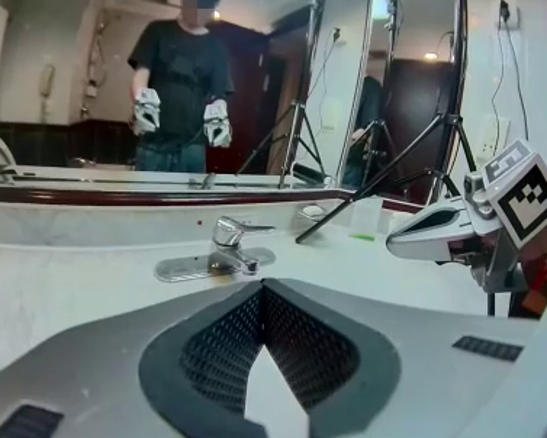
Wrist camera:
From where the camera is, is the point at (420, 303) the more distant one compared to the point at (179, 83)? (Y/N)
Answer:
N
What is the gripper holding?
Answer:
Nothing.
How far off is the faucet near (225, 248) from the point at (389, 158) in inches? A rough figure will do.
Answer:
About 33 inches
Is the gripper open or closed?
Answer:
The gripper is closed, with its finger tips meeting.
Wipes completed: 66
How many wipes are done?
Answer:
66 wipes have been completed.
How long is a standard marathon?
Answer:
A standard marathon is about 42.2 kilometres long.
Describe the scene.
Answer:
This is a bathroom-style counter with a chrome faucet in front of large mirrors. A person in a dark shirt holding white devices is reflected in the mirror, along with black tripod legs. On the right is another white device with a black-and-white square marker.
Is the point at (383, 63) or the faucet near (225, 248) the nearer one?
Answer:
The faucet near (225, 248)
